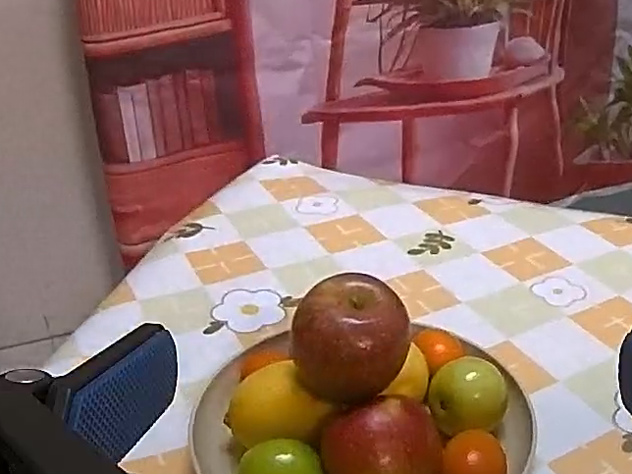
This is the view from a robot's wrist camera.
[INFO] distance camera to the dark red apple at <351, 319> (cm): 36
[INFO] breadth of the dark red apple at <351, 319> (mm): 59
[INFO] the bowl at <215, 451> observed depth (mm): 383
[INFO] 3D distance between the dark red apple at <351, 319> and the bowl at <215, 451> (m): 0.12
